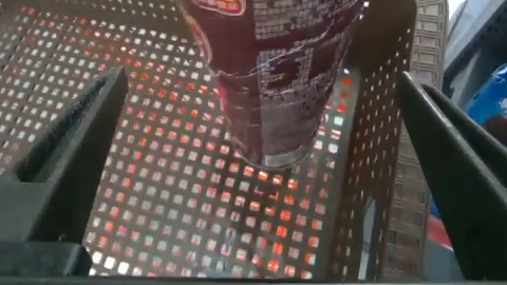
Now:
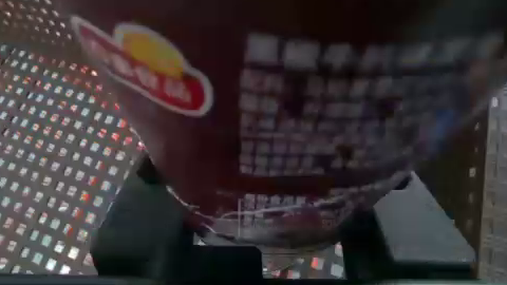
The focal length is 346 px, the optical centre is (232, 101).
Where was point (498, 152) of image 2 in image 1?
[420, 43]
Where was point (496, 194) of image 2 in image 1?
[421, 73]
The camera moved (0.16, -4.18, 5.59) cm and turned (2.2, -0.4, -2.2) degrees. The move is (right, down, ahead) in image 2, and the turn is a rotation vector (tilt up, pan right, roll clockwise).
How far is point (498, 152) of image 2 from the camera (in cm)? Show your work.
Match in image 1: (420, 43)
Lens distortion: small
Corrected for the turn = (420, 43) rotated by (-2.2, 0.4, 2.2) degrees = (424, 64)
Parallax in y = 64 - 152 = -88 px
Pixels from centre = 64 - 101 = -37 px
Depth = (focal length × move down - pixels from centre × move ahead) / parallax = (346 × (-4.18) - (-37) × 5.59) / (-88) = (-1446.28 - (-206.83)) / (-88) = -1239.45 / (-88) = 14.1 cm
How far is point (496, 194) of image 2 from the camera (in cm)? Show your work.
Match in image 1: (421, 73)
Lens distortion: small
Corrected for the turn = (421, 73) rotated by (-2.2, 0.4, 2.2) degrees = (424, 94)
Parallax in y = 94 - 194 = -100 px
Pixels from centre = 94 - 101 = -7 px
Depth = (focal length × move down - pixels from centre × move ahead) / parallax = (346 × (-4.18) - (-7) × 5.59) / (-100) = (-1446.28 - (-39.13)) / (-100) = -1407.15 / (-100) = 14.1 cm
